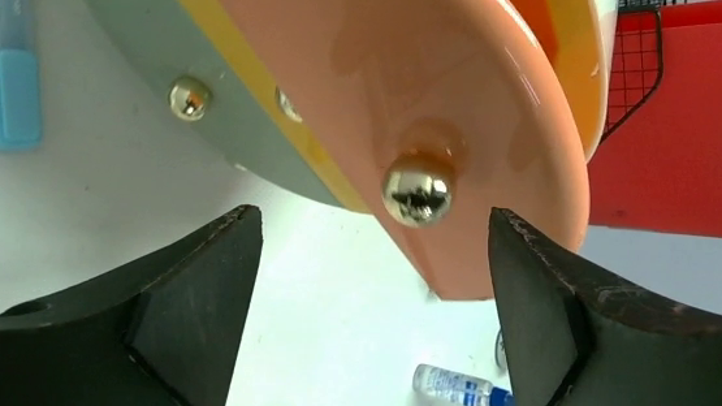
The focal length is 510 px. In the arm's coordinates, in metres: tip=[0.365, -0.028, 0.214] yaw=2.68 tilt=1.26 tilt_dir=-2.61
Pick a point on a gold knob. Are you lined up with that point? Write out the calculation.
Gold knob: pixel (415, 191)
Going straight down, the gripper lands at: (38, 202)
Error right in the picture ≈ 0.009 m
Error up in the picture ≈ 0.008 m
Picture right, in the arm's axes = (cos(yaw), sin(yaw)) = (cos(2.68), sin(2.68)) = (-0.895, 0.445)
Picture up, in the arm's axes = (-sin(yaw), cos(yaw)) = (-0.445, -0.895)
Move = error right × picture right + error up × picture up = 0.009 × (-0.895, 0.445) + 0.008 × (-0.445, -0.895) = (-0.012, -0.003) m
Target = tip + move = (0.365, -0.028) + (-0.012, -0.003) = (0.353, -0.031) m
Distance to move = √((-0.012)² + (-0.003)²) = 0.012 m
Lined up (within 0.02 m)? 0.012 < 0.02, so yes
